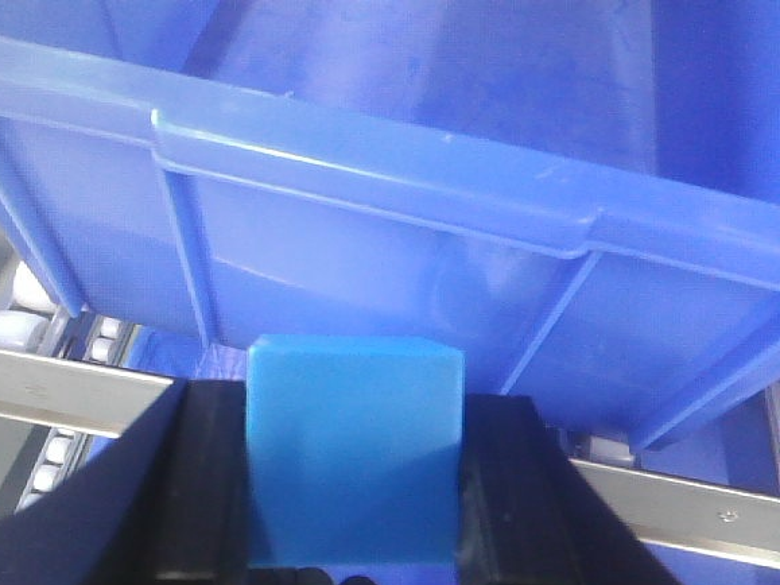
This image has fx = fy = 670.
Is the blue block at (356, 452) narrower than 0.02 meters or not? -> nope
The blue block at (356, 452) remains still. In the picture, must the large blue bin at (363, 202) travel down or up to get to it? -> down
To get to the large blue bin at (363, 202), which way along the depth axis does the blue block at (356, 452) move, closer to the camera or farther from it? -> farther
